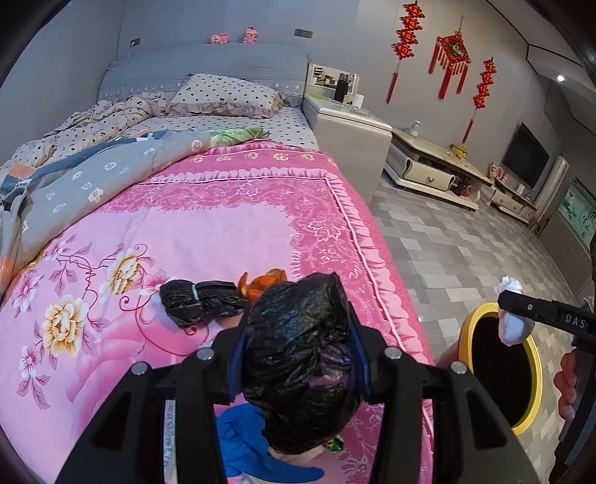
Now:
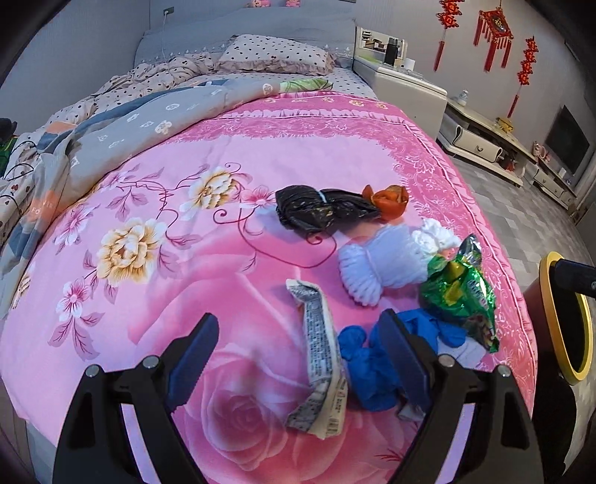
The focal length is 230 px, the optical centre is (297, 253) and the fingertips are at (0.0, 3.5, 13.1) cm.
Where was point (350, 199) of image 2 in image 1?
[218, 295]
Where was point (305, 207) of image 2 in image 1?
[177, 305]
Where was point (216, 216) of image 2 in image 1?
[122, 303]
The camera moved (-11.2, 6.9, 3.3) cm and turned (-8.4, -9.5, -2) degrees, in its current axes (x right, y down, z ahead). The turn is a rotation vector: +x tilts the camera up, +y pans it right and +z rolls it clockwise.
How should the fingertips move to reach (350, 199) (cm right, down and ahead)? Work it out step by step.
In image 1: (218, 295)
Lens distortion: too large to triangulate
Depth ≈ 24.9 cm
Right of the camera ≈ 6.0 cm
Down from the camera ≈ -6.1 cm
Offset = (right, down, depth) - fingertips = (6.0, -6.1, 24.9) - (0.0, 3.5, 13.1) = (6.0, -9.6, 11.8) cm
Between the fingers? no
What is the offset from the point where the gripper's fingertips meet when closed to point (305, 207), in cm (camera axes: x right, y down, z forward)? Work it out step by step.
In image 1: (177, 305)
Lens distortion: too large to triangulate
Depth ≈ 24.3 cm
Right of the camera = (x - centre x) · depth / focal length = (305 - 297) · 24.3 / 230 = 0.8 cm
Down from the camera = (y - centre y) · depth / focal length = (207 - 253) · 24.3 / 230 = -4.9 cm
Offset = (right, down, depth) - fingertips = (0.8, -4.9, 24.3) - (0.0, 3.5, 13.1) = (0.8, -8.4, 11.2) cm
Between the fingers? no
